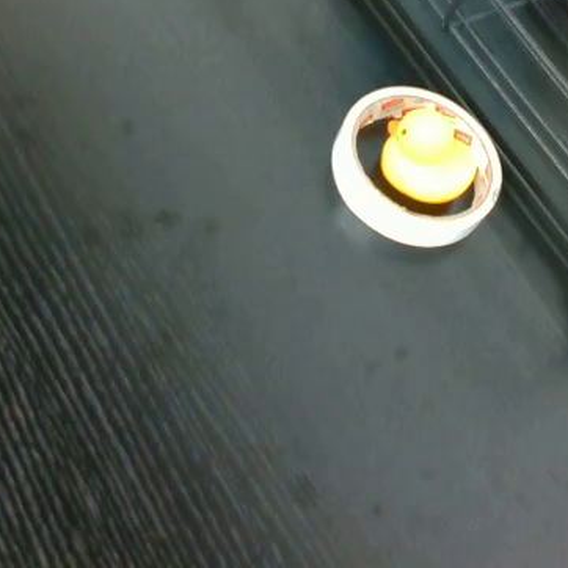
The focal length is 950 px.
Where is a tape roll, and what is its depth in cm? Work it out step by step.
Pixel: (413, 229)
Edges: (347, 113), (481, 219)
Span in pixels = sqrt((481 - 347)**2 + (219 - 113)**2) = 171 px
Physical span ~ 8.9 cm
Distance = focal length * physical span / span in pixels = 950 * 8.9 / 171 = 49.4 cm
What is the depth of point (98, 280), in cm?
42.4
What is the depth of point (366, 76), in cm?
54.7
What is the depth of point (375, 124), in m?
0.524
